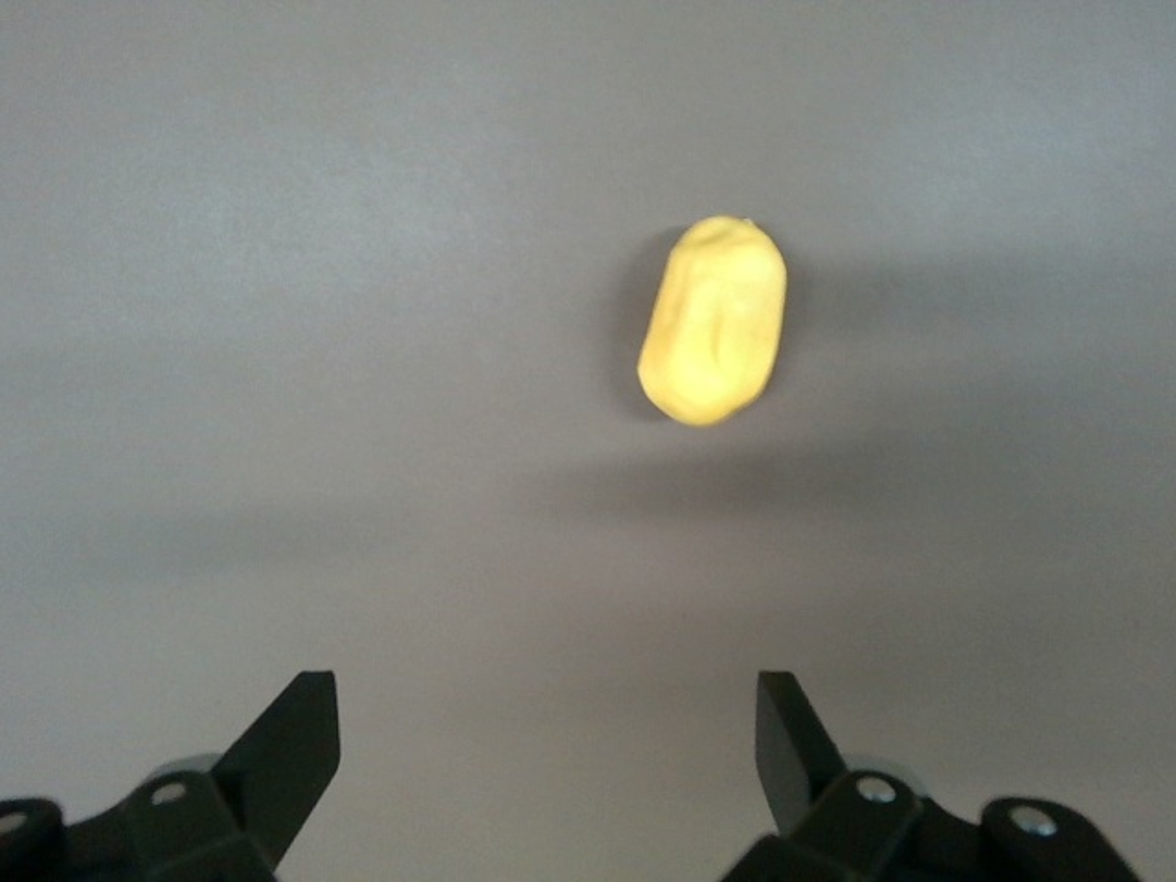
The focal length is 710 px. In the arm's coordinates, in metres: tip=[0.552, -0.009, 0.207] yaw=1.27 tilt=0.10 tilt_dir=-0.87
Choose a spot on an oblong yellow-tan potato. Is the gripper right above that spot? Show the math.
Oblong yellow-tan potato: at (713, 320)
Going straight down, the gripper lands at: (594, 504)
Offset right in the picture ≈ 0.054 m
Offset up in the picture ≈ 0.091 m
Picture right, in the arm's axes = (cos(yaw), sin(yaw)) = (cos(1.27), sin(1.27)) = (0.296, 0.955)
Picture up, in the arm's axes = (-sin(yaw), cos(yaw)) = (-0.955, 0.296)
Move = offset right × picture right + offset up × picture up = 0.054 × (0.296, 0.955) + 0.091 × (-0.955, 0.296) = (-0.071, 0.079) m
Target = tip + move = (0.552, -0.009) + (-0.071, 0.079) = (0.481, 0.070) m
Length of the move = √((-0.071)² + 0.079²) = 0.106 m
Lined up (within 0.02 m)? 0.106 ≥ 0.02, so no
